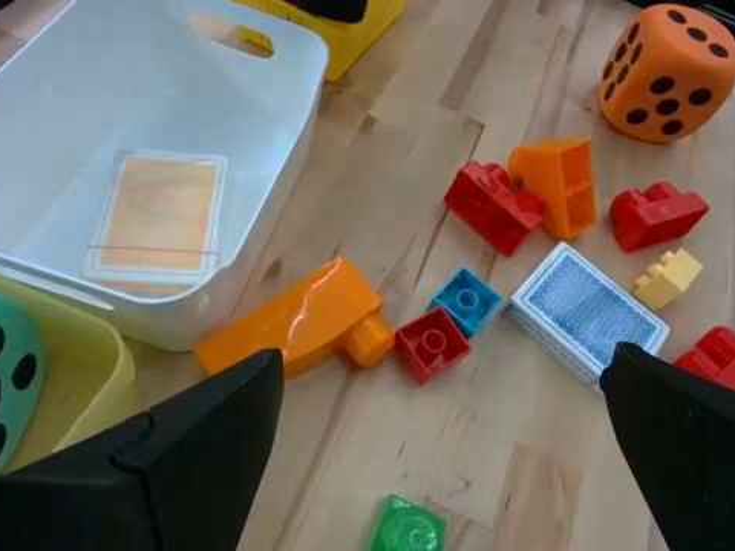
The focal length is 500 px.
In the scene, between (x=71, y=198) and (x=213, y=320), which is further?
(x=71, y=198)

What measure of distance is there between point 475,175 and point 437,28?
8.00 inches

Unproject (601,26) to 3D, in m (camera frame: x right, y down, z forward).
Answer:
(0.243, -0.259, 0.498)

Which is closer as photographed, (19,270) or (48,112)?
(19,270)

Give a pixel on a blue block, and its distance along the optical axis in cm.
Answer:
(464, 299), 29.8 cm

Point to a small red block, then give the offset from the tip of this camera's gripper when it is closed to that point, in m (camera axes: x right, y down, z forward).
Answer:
(431, 343), offset (0.020, 0.019, 0.177)

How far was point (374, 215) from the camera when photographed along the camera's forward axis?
34.1 cm

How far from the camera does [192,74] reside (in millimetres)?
342

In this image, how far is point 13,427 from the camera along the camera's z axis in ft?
0.764

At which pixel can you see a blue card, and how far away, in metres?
[588,311], 0.306 metres

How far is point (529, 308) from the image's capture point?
0.989 feet

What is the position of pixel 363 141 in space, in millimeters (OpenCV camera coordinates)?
(-2, -100, 371)

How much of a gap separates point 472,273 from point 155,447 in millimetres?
254

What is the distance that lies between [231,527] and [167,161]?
27.0 cm

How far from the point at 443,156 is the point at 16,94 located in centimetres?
26.2

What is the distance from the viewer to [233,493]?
0.276 feet

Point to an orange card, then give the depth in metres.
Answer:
(156,215), 0.290 metres

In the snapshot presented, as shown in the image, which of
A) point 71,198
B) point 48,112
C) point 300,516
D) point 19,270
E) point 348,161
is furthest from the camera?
point 348,161

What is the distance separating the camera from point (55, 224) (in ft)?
0.985

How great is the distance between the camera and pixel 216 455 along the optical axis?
7.8cm

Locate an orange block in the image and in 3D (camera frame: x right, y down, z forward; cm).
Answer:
(294, 320), at (-3.8, 2.4, 26.6)

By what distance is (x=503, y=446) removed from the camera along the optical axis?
276 mm
